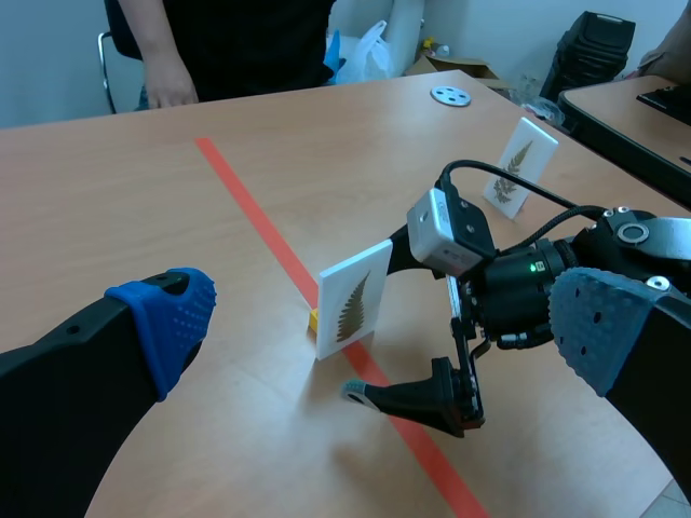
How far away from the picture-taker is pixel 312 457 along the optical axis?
0.306 metres

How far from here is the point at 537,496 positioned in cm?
31.1

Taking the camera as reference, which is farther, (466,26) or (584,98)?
(466,26)

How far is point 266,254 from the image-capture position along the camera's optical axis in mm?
430

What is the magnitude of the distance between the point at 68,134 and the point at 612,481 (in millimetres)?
666

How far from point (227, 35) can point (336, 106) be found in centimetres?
25.7

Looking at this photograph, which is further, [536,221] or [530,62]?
[530,62]

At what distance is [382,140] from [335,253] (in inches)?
9.44

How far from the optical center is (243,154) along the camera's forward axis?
535 millimetres

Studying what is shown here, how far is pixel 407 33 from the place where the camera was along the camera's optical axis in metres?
1.563

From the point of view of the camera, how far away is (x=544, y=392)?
1.220ft

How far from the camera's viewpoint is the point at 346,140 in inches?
23.33

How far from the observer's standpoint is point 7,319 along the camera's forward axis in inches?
13.41

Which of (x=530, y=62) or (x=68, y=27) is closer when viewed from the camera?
(x=68, y=27)

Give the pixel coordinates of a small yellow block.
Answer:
(313, 317)

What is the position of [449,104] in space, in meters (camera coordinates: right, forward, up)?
(0.171, 0.721, 0.279)

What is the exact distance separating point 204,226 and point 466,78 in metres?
0.613

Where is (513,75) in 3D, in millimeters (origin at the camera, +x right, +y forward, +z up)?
(792, 2035, 931)
